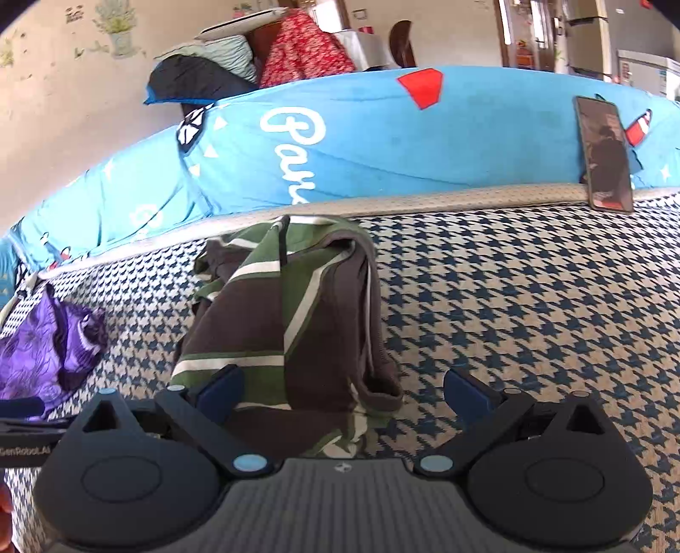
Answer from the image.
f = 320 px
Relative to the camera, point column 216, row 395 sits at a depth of 10.1 cm.
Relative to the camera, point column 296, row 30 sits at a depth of 94.6 cm.
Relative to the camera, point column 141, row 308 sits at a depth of 34.4 cm.
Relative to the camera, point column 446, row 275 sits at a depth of 27.7 cm.
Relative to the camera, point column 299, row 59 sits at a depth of 103.5 cm.
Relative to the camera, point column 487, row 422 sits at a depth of 6.9 cm.
